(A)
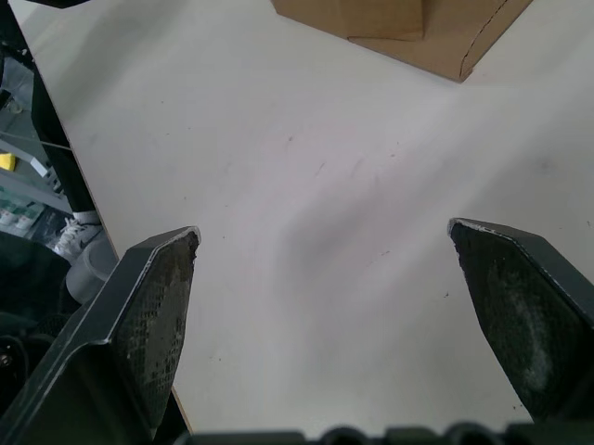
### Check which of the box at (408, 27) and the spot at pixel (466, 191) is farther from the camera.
box at (408, 27)

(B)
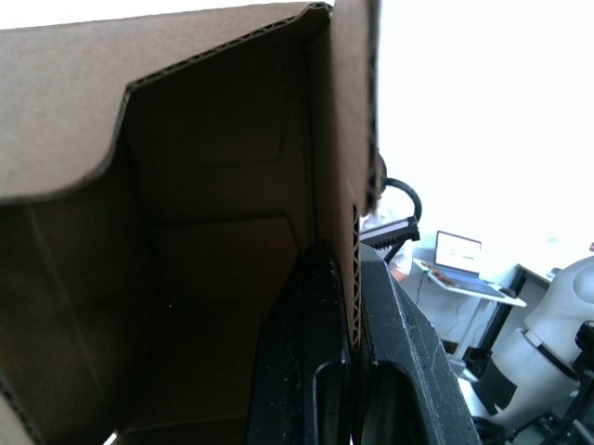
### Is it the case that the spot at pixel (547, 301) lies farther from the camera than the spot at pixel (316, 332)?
Yes.

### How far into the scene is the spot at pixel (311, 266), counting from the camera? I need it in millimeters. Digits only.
78

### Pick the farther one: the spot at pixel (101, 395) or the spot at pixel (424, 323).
spot at pixel (101, 395)

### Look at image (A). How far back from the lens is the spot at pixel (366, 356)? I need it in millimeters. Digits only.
128

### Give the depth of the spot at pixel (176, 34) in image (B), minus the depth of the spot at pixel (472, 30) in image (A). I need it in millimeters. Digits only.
-97

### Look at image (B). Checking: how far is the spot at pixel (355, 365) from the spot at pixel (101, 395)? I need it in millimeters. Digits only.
68

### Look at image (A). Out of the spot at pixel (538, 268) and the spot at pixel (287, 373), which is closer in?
spot at pixel (538, 268)

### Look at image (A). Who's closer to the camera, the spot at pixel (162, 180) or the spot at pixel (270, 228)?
spot at pixel (270, 228)

